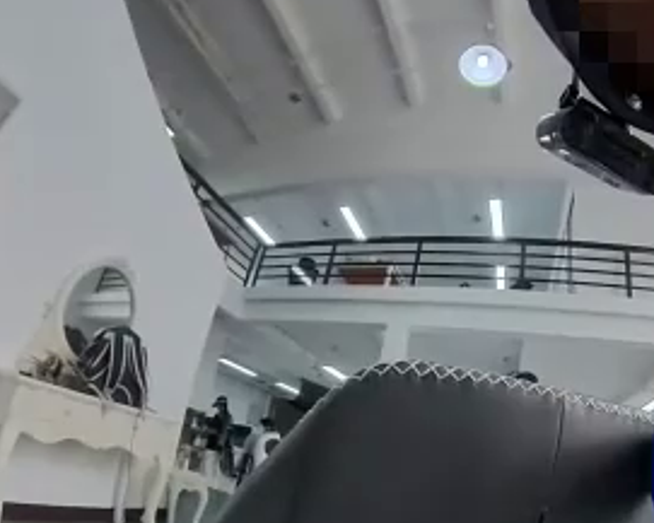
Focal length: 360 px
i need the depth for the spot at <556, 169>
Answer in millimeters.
About 4834 mm
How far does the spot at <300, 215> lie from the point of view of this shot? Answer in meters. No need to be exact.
About 8.39 m
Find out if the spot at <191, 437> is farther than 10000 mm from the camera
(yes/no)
No
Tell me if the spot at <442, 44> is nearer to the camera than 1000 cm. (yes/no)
Yes
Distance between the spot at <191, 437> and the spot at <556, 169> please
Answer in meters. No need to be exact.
About 7.17 m
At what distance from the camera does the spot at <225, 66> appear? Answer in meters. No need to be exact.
About 6.53 m
